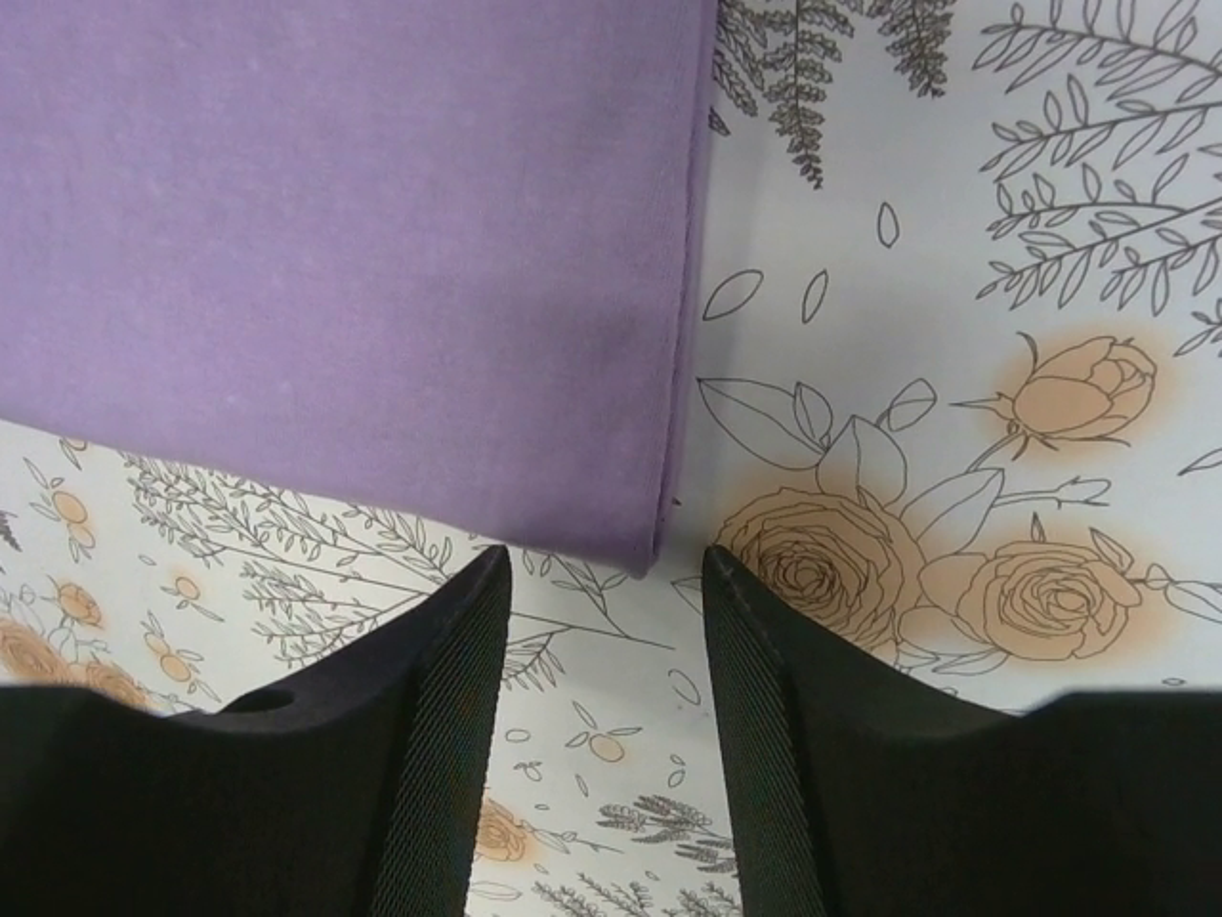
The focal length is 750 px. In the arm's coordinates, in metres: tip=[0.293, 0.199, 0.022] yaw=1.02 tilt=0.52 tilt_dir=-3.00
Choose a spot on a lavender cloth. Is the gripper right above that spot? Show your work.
Lavender cloth: at (350, 249)
Where the gripper would land: (616, 545)
Offset right in the image ≈ -0.054 m
Offset up in the image ≈ 0.056 m
Image right, in the arm's axes = (cos(yaw), sin(yaw)) = (cos(1.02), sin(1.02)) = (0.523, 0.852)
Image up, in the arm's axes = (-sin(yaw), cos(yaw)) = (-0.852, 0.523)
Move = offset right * image right + offset up * image up = -0.054 * (0.523, 0.852) + 0.056 * (-0.852, 0.523) = (-0.076, -0.017) m
Goal = tip + move = (0.293, 0.199) + (-0.076, -0.017) = (0.217, 0.182) m
Distance to move = sqrt((-0.076)^2 + (-0.017)^2) = 0.078 m
Lined up (within 0.02 m)? 0.078 >= 0.02, so no
